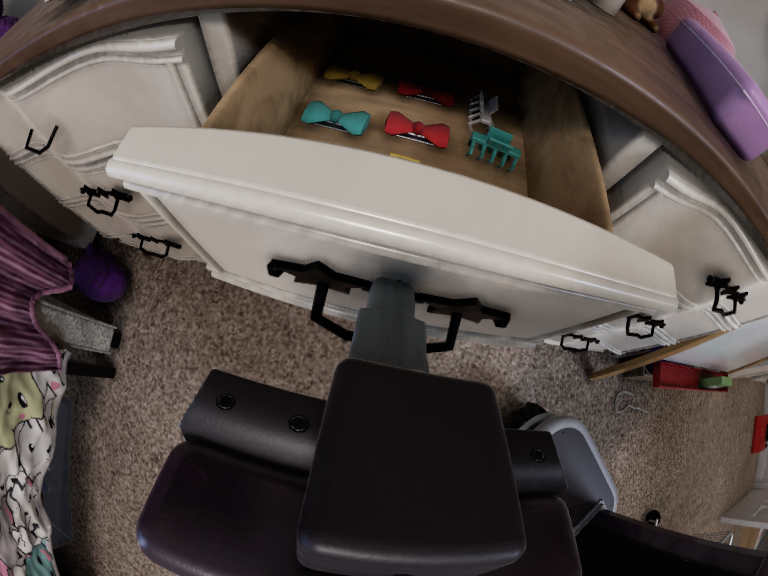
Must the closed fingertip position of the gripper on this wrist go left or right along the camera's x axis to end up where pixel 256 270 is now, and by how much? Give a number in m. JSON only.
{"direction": "left", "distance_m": 0.087}

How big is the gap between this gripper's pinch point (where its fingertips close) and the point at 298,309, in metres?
0.725

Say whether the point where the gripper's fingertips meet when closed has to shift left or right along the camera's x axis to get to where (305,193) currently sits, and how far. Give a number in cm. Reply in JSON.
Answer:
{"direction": "left", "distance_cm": 2.9}

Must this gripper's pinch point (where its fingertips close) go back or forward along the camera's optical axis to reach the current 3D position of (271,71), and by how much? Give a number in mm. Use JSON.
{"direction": "forward", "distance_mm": 40}

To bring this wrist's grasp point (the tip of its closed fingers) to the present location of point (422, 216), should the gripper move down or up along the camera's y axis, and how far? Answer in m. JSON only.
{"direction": "up", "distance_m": 0.032}

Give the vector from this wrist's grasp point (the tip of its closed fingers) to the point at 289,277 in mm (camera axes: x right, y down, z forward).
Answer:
(-62, -14, 32)

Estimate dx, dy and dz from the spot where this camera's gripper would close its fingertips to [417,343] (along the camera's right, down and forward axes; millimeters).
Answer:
(10, 13, -45)

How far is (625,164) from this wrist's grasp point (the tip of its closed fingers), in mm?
219

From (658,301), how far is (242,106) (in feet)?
0.914

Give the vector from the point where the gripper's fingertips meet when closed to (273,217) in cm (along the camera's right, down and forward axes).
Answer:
(-4.1, -3.2, -5.5)

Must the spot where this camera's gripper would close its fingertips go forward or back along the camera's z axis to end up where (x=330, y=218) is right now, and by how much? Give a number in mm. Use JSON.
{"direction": "back", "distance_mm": 58}

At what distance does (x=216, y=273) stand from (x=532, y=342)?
271 mm

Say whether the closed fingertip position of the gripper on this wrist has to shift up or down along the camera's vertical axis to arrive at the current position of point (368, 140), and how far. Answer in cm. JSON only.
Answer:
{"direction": "up", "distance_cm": 15.6}

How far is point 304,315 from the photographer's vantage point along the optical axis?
83.9 cm

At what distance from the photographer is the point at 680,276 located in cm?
27.4

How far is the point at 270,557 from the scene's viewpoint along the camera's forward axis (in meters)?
0.036

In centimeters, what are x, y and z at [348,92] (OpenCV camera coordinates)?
(-4.1, -22.4, 30.9)

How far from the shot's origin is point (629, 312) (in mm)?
136

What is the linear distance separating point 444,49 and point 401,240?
1.371 feet

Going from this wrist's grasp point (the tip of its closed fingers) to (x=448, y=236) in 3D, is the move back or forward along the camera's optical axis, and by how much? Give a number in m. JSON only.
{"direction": "back", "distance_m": 0.055}
